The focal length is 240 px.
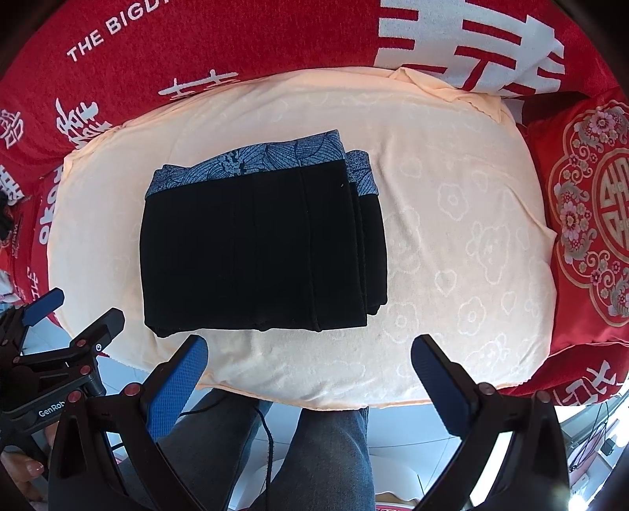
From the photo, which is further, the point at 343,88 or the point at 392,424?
the point at 392,424

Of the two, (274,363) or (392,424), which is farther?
(392,424)

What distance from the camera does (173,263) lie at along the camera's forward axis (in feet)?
0.778

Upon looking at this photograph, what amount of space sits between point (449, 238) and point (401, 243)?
65 millimetres

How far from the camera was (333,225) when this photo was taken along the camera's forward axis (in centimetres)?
21.1

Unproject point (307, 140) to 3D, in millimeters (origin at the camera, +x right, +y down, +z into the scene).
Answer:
(-2, -126, 215)

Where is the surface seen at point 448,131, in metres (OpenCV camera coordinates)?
(0.202, -0.198, 0.266)

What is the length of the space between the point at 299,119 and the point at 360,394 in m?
0.382

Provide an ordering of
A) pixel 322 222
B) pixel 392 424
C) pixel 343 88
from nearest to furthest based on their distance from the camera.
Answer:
pixel 322 222 → pixel 343 88 → pixel 392 424

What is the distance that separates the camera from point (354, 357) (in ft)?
0.898

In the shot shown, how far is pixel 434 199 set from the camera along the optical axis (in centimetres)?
26.5

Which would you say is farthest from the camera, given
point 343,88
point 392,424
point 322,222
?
point 392,424

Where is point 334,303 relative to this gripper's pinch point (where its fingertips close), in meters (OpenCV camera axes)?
(0.021, -0.005, 0.079)

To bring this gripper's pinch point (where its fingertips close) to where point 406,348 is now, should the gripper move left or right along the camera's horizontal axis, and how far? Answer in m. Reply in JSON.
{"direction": "right", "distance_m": 0.117}

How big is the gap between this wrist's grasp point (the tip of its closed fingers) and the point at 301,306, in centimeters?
8.4

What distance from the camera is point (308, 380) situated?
284mm

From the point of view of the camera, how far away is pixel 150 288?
245 mm

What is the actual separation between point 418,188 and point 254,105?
0.269 metres

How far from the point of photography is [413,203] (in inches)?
10.52

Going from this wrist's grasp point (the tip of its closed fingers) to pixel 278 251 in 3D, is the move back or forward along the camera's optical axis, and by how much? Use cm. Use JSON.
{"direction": "forward", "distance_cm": 8.9}

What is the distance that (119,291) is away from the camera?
32.4 cm

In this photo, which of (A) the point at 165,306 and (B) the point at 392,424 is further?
(B) the point at 392,424

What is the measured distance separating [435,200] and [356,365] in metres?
0.229

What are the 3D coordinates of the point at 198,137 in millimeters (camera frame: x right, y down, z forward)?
(-179, -208, 315)

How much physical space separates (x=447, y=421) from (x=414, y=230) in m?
0.234

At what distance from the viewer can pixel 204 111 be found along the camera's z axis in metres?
0.320

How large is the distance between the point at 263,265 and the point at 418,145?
254 mm
